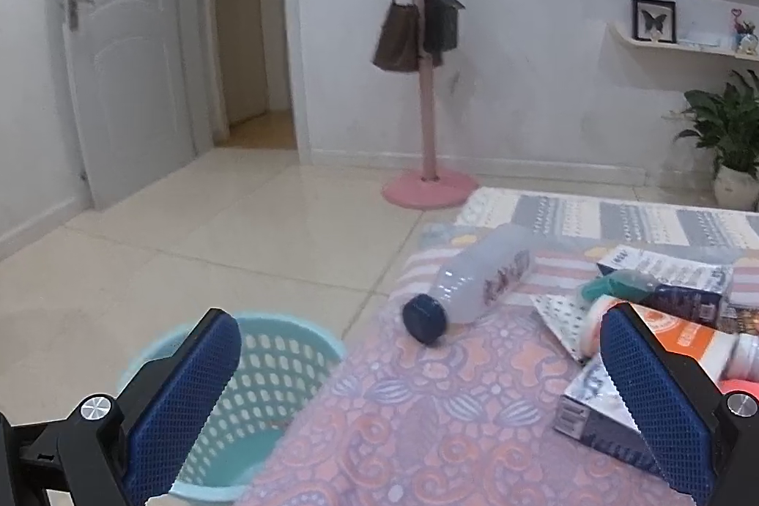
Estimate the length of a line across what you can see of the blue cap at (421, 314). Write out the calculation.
Real size ≈ 3.9 cm
Endpoints: (408, 301), (441, 334)
Size in the image = √((441 − 408)² + (334 − 301)²) = 47 px
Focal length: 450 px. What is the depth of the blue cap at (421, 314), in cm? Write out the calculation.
Depth = focal length × real size / size in the image = 450 × 3.9 / 47 = 37.3 cm
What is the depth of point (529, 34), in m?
1.665
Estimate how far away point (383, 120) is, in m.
1.961
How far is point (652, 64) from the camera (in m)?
1.561
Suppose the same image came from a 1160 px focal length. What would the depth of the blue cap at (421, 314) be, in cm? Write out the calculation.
Depth = focal length × real size / size in the image = 1160 × 3.9 / 47 = 96.3 cm
